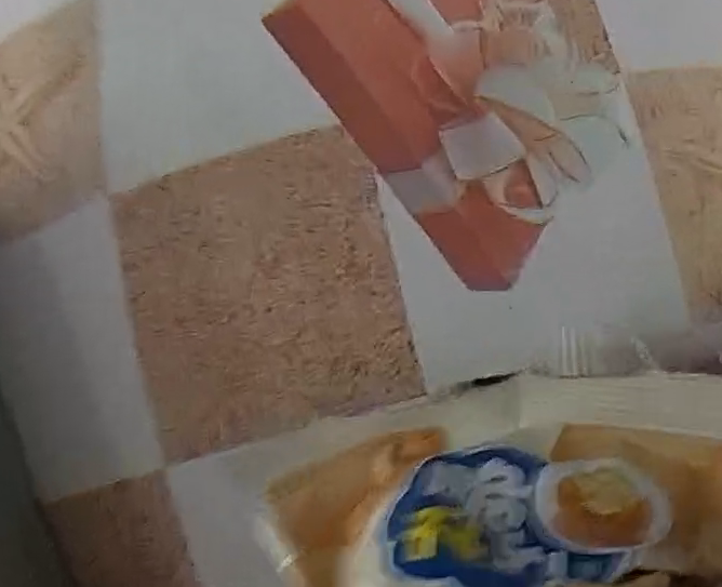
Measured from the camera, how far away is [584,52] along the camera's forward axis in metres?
0.159

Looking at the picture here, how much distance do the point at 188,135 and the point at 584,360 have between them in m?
0.113

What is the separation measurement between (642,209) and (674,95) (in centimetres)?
3.4

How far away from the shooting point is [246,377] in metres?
0.156

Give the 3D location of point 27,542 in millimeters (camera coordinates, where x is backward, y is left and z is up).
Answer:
(-153, 91, -57)

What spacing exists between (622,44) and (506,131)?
4.1 centimetres

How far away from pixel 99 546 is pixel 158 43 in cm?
13.2

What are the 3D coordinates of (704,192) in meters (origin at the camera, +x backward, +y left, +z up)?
(-0.151, -0.083, 0.029)

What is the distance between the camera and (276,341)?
0.514 ft

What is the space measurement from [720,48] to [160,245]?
0.503ft

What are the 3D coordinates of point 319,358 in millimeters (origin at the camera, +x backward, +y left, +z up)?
(-155, 10, -15)

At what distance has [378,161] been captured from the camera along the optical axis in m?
0.160

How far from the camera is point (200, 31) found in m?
0.171

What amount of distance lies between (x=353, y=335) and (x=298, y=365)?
15mm

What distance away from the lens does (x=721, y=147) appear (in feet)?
0.500

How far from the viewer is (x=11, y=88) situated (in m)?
0.177

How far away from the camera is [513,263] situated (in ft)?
0.503

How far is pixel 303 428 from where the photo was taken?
0.501 ft
